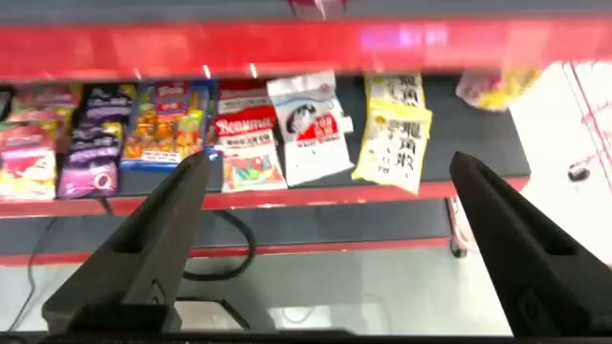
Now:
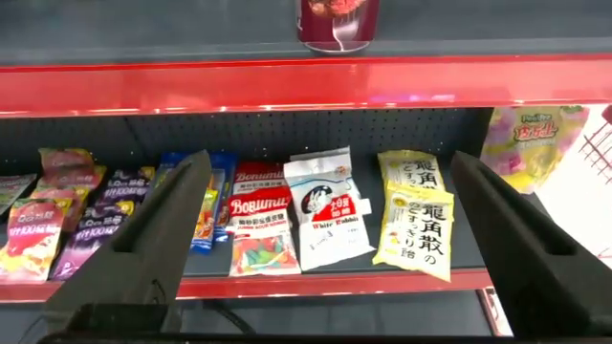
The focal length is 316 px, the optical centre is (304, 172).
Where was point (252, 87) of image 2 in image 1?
[233, 49]
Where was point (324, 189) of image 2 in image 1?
[308, 109]
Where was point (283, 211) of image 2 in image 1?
[269, 132]
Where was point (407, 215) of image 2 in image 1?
[386, 133]
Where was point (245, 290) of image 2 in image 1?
[238, 203]
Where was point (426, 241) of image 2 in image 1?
[401, 158]
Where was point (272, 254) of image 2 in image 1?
[260, 172]
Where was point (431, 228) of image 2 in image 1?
[407, 146]
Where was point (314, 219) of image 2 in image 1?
[298, 138]
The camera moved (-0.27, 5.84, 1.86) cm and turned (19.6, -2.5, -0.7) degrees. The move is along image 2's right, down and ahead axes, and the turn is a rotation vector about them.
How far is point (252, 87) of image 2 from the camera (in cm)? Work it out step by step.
Match in image 1: (233, 49)
Lens distortion: small
With the camera's turn undone = (233, 49) rotated by (-19.6, 2.5, 0.7) degrees = (253, 163)
Parallax in y = 163 − 87 = 76 px
Pixels from centre = 163 − 172 = -9 px
Depth = (focal length × move down − pixels from centre × move ahead) / parallax = (316 × 5.84 − (-9) × 1.86) / 76 = (1845.44 − (-16.74)) / 76 = 1862.18 / 76 = 24.5 cm
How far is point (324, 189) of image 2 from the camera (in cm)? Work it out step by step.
Match in image 1: (308, 109)
Lens distortion: small
With the camera's turn undone = (308, 109) rotated by (-19.6, 2.5, 0.7) degrees = (322, 218)
Parallax in y = 218 − 189 = 29 px
Pixels from centre = 218 − 172 = 46 px
Depth = (focal length × move down − pixels from centre × move ahead) / parallax = (316 × 5.84 − 46 × 1.86) / 29 = (1845.44 − 85.56) / 29 = 1759.88 / 29 = 60.7 cm
